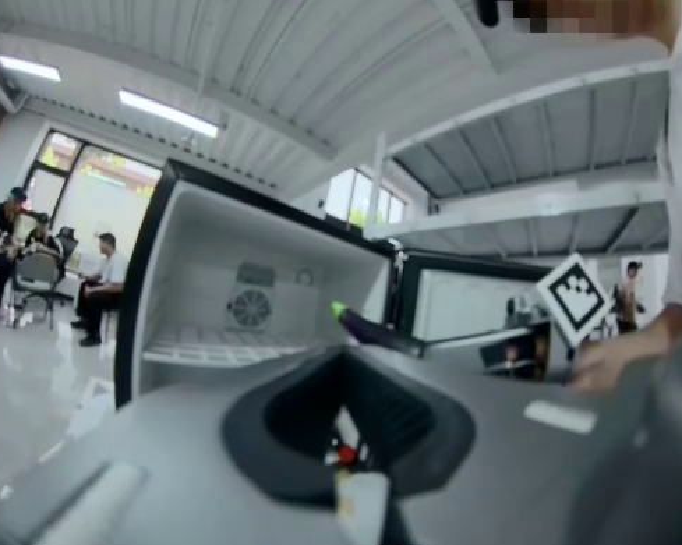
Give the depth of pixel (x=229, y=138) relative to the camera. Give it in centimeters.
About 238 centimeters from the camera.
I'm trying to tell which is farther from the camera, pixel (x=229, y=64) or pixel (x=198, y=120).
Pixel (x=198, y=120).
which is nearer, pixel (x=318, y=278) or pixel (x=346, y=200)
Pixel (x=318, y=278) is closest.
I need to know: is pixel (x=328, y=324) over 30 centimeters from the camera? Answer yes or no.
yes
